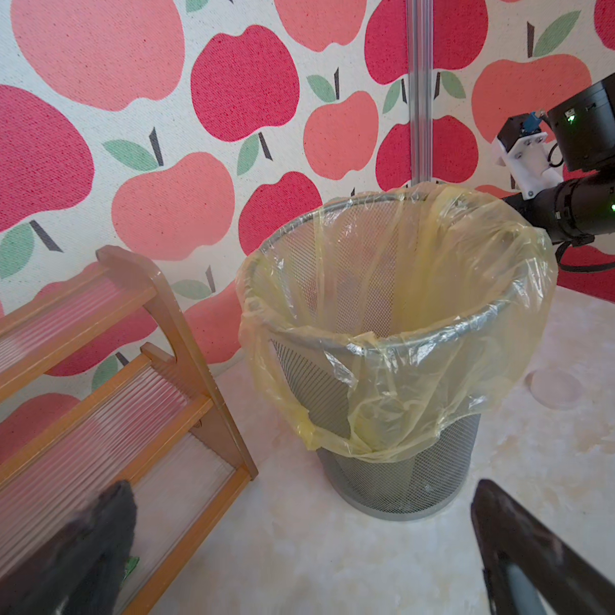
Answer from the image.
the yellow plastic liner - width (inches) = 9.6
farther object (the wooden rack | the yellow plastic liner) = yellow plastic liner
